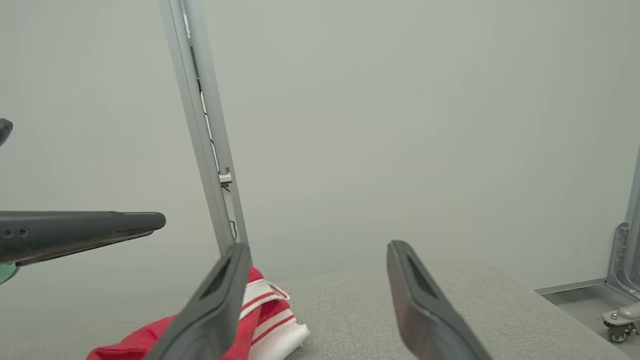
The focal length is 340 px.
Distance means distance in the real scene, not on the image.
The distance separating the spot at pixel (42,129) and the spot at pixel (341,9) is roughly 24.2 inches.
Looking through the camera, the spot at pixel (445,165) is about 30.1 inches away.
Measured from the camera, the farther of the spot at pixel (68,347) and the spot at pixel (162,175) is the spot at pixel (162,175).
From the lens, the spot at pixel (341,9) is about 27.0 inches away.
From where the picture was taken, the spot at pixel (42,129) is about 25.6 inches away.
